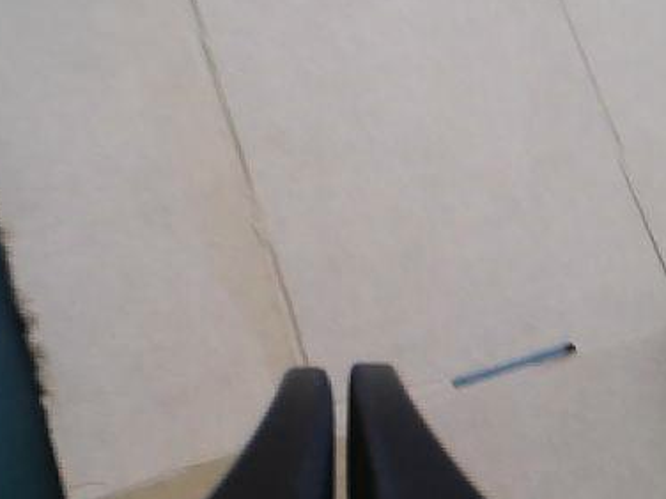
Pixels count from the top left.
Q1. I'd like the distance from the camera to the spot at pixel (470, 16). A rough figure will do. Don't use digits.
A1. forty centimetres

Q2. Is the separation between the spot at pixel (270, 4) and the camera under 20 centimetres? Return a boolean.
A2. false

Q3. What's the camera depth reading for the spot at pixel (179, 142)? A rough figure will do. Don't use digits.
A3. thirty-four centimetres

Q4. distance from camera to the spot at pixel (599, 252)? A rough figure will do. Don't use digits.
A4. forty centimetres

Q5. From where this photo was taken, how far away is the spot at pixel (356, 16)? A rough figure will do. Don't use digits.
A5. thirty-seven centimetres

Q6. Along the viewing direction, how far away is the spot at pixel (211, 80)? A rough figure will do. Don't use digits.
A6. thirty-five centimetres

